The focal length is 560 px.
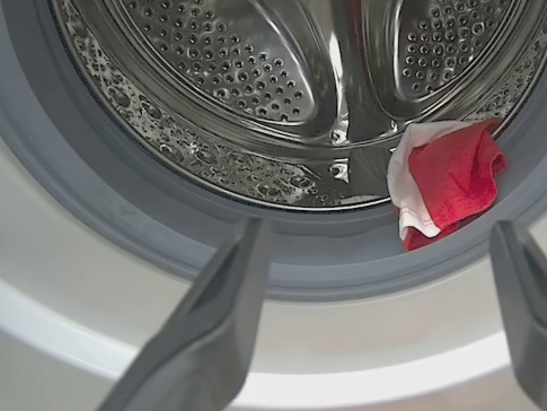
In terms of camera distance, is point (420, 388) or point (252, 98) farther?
point (252, 98)

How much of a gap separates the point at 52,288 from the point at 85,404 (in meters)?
0.075

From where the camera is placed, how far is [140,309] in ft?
1.115

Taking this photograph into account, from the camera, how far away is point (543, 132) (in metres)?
0.273

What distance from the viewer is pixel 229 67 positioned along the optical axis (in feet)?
1.954

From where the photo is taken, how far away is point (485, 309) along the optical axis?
33.0 centimetres

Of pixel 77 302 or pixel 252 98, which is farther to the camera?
pixel 252 98

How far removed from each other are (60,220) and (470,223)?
0.214 metres

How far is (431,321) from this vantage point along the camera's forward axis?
1.107 ft

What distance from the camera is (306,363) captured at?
0.360 meters

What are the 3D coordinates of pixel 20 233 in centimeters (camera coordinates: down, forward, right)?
(1.4, 31.0, -12.6)

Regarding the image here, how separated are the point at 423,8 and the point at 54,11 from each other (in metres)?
0.375

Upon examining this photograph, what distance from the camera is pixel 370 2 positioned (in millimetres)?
534

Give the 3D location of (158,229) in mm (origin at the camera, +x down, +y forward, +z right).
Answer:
(13, 311, -59)

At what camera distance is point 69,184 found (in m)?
0.293

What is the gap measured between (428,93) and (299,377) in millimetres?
362

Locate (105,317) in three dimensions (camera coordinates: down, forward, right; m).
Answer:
(0.063, 0.343, -0.093)

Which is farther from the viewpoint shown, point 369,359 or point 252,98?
point 252,98

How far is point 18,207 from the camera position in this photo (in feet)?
0.990

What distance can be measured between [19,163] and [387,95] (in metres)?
0.407

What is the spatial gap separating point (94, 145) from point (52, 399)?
0.153 meters
